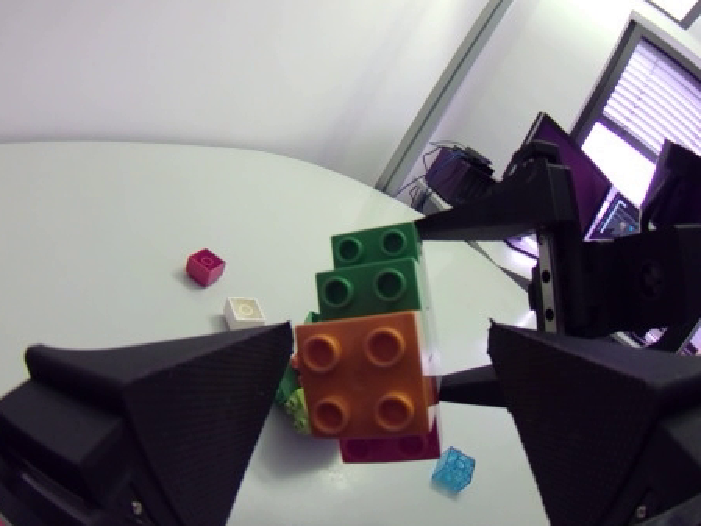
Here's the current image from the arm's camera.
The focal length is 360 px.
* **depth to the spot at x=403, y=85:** 114.8 centimetres
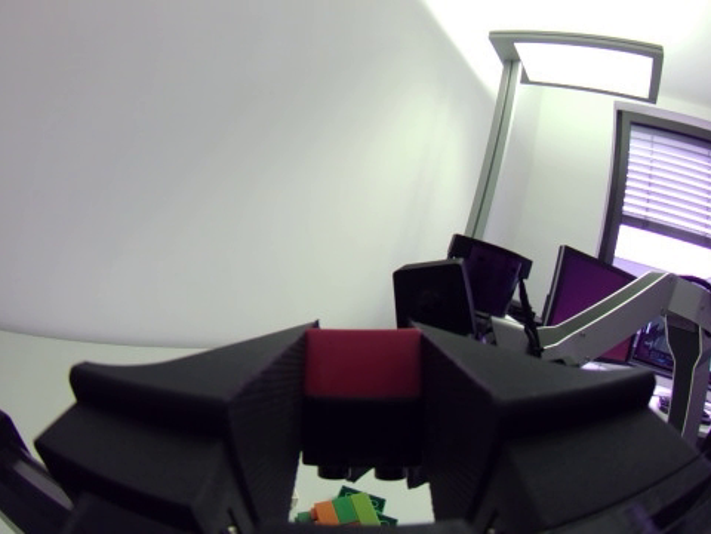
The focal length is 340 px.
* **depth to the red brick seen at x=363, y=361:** 9.0 centimetres
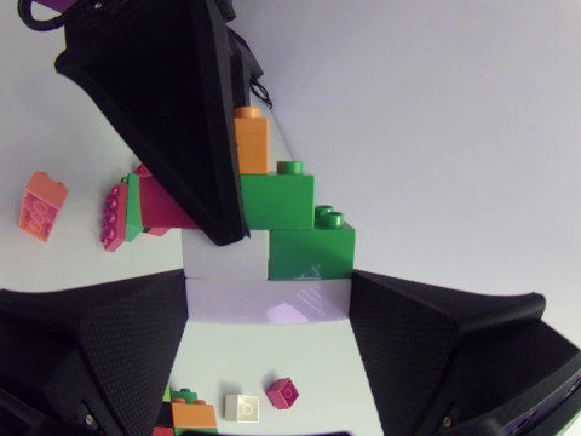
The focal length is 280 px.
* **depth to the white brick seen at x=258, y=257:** 10.8 centimetres
